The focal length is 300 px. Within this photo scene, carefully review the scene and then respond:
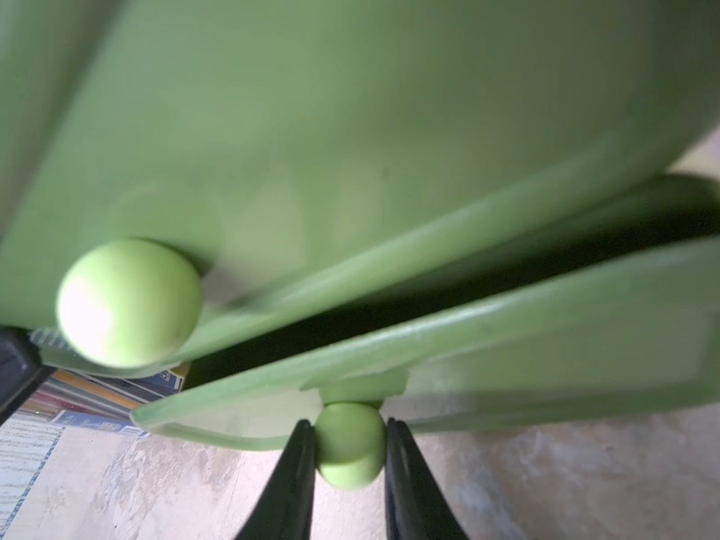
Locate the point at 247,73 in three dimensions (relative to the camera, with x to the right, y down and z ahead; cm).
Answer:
(-1.4, -2.2, 3.6)

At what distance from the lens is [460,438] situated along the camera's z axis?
4.77 inches

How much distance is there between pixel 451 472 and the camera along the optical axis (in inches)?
4.65

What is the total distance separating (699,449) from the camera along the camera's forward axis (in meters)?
0.09

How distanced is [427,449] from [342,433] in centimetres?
5.7

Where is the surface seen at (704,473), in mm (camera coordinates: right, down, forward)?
(91, 50, 83)

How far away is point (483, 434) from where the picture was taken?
0.385 feet

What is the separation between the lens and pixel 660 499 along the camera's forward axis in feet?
0.28

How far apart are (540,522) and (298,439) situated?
3.18 inches

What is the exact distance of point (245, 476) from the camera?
181 mm

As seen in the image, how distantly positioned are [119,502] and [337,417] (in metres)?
0.29

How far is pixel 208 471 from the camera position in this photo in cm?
20.2

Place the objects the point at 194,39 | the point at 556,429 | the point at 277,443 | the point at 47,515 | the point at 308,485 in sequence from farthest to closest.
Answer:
the point at 47,515 > the point at 277,443 > the point at 556,429 > the point at 308,485 > the point at 194,39

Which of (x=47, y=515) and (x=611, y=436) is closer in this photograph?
(x=611, y=436)

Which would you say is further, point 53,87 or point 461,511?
point 461,511

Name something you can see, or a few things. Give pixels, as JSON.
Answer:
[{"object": "bottom drawer", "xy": [532, 336]}]

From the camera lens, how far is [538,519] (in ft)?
0.32

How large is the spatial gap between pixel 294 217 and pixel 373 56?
0.079 ft
